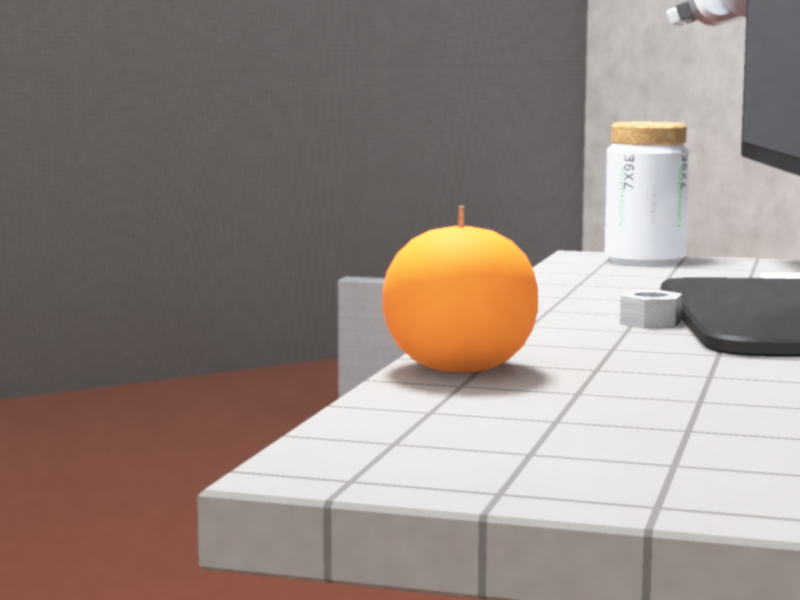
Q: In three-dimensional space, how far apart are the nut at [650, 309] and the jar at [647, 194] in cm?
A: About 25.9 cm.
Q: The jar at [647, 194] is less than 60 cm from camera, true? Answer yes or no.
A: No.
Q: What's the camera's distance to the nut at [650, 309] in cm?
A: About 83.6 cm.
